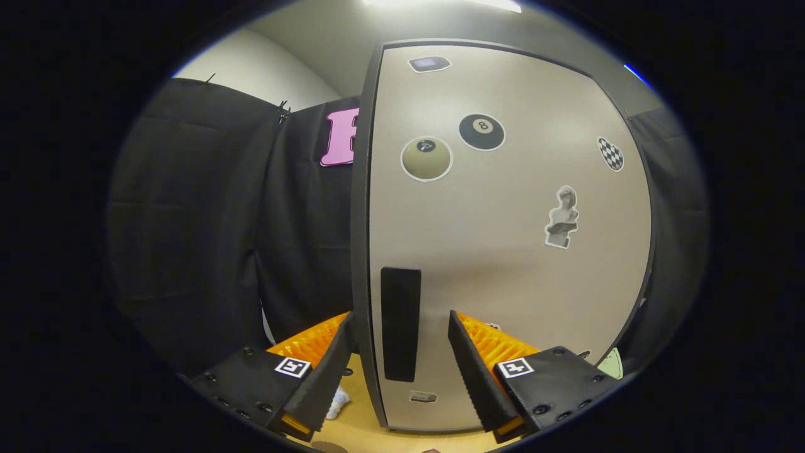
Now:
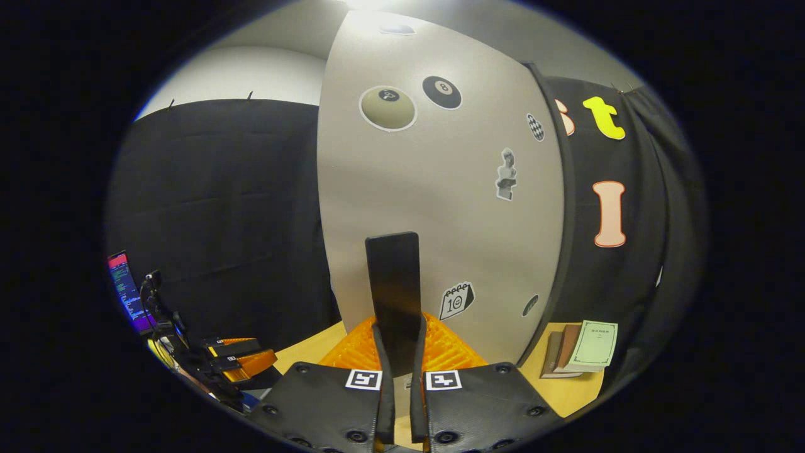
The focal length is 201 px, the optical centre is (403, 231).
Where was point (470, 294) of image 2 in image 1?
hidden
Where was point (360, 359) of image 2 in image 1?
moved
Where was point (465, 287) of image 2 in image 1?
hidden
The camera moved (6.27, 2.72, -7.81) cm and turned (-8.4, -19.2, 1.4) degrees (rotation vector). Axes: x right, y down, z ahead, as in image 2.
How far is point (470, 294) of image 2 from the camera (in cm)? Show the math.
Same point in image 1: hidden, so can't triangulate
Depth by eye ≈ 15.6 cm
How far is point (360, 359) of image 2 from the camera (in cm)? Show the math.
Same point in image 1: it moved, so can't triangulate
Depth by eye ≈ 7.7 cm
